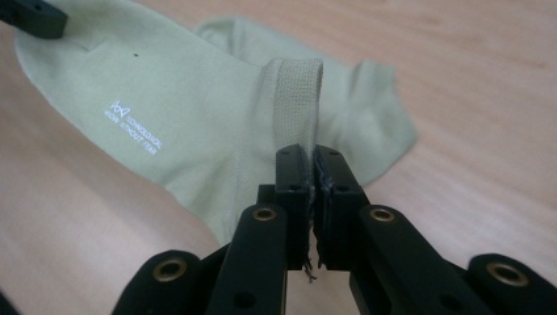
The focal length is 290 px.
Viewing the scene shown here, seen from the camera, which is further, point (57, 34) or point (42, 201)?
point (42, 201)

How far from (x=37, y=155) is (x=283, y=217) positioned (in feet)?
0.756

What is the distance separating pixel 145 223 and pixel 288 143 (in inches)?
4.76

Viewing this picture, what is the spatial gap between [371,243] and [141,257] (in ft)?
0.537

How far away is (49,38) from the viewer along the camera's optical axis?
0.513 feet

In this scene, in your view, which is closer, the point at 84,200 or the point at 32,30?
the point at 32,30

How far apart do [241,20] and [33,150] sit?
19.5 cm

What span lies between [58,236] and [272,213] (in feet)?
0.621

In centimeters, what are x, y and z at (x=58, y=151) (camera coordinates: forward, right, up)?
(21.2, -16.4, 0.4)

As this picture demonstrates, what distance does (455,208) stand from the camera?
183 mm

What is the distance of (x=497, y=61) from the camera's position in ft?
0.742

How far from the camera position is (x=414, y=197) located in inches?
7.36

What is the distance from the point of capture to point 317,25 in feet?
0.809

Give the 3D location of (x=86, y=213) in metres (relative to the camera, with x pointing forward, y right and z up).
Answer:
(0.192, -0.130, -0.038)

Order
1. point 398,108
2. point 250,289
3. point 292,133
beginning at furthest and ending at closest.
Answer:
1. point 398,108
2. point 292,133
3. point 250,289

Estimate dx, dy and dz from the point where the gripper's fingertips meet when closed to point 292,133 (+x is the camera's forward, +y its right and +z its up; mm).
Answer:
(7, -3, 17)

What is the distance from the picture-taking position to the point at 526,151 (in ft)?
0.644

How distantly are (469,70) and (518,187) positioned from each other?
9.6cm

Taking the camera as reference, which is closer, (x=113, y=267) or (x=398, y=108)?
(x=113, y=267)

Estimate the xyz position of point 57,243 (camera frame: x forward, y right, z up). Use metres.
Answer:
(0.186, -0.145, -0.057)

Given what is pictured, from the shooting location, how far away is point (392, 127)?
0.679 ft

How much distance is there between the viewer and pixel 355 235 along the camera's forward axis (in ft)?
0.244

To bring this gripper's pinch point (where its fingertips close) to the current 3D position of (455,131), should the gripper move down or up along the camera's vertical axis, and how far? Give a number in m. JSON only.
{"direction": "up", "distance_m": 0.025}

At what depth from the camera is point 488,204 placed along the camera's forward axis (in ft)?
0.603

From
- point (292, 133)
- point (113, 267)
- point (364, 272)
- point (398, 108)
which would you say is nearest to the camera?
point (364, 272)

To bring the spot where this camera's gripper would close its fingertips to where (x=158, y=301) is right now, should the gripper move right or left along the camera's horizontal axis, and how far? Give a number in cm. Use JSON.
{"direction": "left", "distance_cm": 3.0}

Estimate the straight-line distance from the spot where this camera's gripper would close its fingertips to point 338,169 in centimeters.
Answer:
2.6
